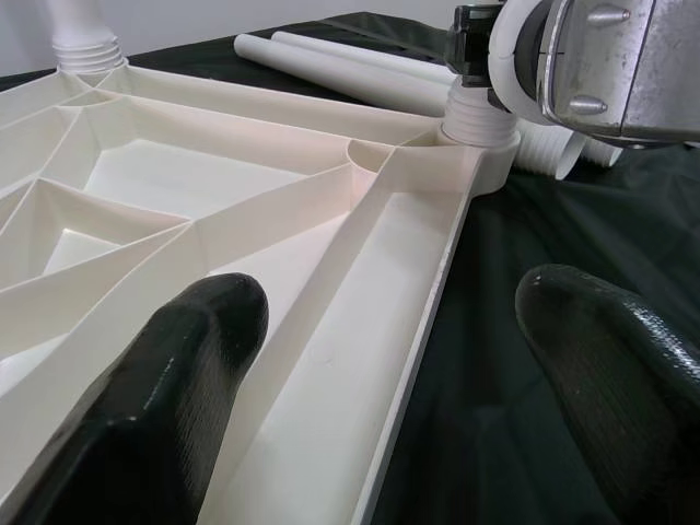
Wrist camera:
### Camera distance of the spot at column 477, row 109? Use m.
0.264 metres

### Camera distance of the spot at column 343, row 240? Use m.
0.220 metres

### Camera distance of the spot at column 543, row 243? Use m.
0.267 metres

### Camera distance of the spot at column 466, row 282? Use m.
0.239 metres

